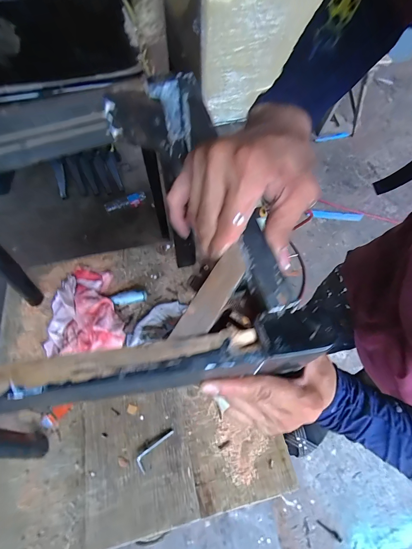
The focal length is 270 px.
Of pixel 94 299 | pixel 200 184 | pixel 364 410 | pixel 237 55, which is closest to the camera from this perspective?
pixel 200 184

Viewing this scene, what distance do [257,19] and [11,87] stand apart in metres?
1.27

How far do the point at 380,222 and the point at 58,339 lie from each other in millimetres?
1621

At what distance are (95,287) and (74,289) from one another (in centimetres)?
4.8

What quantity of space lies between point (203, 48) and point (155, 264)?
4.489 feet

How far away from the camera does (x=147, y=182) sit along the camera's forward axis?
1.63 meters

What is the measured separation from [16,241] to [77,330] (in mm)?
1055

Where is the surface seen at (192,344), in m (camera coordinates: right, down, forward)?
(-0.009, 0.047, 0.180)

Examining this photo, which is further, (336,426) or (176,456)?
(176,456)

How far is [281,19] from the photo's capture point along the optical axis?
4.697 feet

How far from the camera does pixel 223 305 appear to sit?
0.639 feet

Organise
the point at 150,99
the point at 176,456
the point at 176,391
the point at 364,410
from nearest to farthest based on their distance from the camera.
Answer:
the point at 364,410, the point at 150,99, the point at 176,456, the point at 176,391

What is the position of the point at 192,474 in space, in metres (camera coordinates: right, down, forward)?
(-0.025, 0.358, 0.483)

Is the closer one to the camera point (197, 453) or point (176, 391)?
point (197, 453)

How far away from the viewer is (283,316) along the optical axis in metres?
0.19

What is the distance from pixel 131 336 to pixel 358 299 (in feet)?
1.55

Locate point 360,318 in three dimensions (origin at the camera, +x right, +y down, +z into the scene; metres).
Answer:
(0.289, 0.083, 0.504)

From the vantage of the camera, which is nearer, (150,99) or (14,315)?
(150,99)

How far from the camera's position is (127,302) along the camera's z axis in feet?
2.13

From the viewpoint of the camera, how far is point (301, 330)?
18.0cm

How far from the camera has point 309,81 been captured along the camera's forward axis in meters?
0.24

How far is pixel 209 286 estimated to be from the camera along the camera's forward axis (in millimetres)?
202

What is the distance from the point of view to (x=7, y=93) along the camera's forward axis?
769 mm
